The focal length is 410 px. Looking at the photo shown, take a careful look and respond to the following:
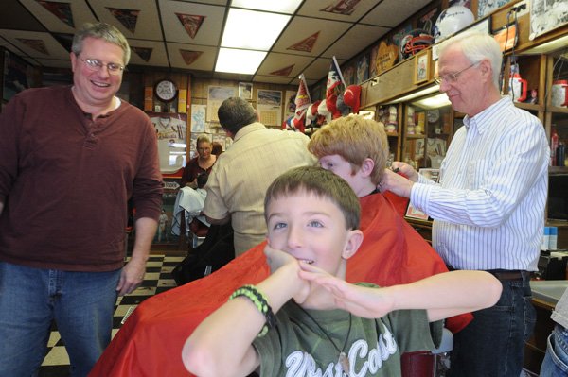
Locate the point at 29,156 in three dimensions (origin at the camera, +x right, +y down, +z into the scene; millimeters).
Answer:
(-928, -118, 1487)

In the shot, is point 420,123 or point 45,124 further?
point 420,123

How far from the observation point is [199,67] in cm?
646

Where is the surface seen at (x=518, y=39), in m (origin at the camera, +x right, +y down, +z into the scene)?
(1.36, -0.87, 2.37)

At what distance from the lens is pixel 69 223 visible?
150cm

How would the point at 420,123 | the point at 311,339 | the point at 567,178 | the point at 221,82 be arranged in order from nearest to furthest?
the point at 311,339
the point at 567,178
the point at 420,123
the point at 221,82

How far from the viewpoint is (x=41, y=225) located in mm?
1475

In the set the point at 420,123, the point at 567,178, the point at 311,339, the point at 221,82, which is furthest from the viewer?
the point at 221,82

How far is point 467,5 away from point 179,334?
3.39 metres

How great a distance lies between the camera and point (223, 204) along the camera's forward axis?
2537mm

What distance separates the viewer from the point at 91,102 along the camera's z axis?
1588mm

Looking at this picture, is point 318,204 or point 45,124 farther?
point 45,124

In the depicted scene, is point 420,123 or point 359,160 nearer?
point 359,160

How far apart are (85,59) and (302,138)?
136cm

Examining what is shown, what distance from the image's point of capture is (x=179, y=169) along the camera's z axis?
23.1 ft

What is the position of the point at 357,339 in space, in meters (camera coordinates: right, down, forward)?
(0.16, 0.34, 0.91)

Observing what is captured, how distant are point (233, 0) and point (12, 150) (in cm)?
301

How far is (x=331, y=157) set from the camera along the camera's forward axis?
4.91ft

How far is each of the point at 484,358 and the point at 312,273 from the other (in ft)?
3.54

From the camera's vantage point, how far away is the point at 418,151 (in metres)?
3.79

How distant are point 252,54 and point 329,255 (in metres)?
5.13

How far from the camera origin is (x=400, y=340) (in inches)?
39.1

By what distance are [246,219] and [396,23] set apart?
307 centimetres
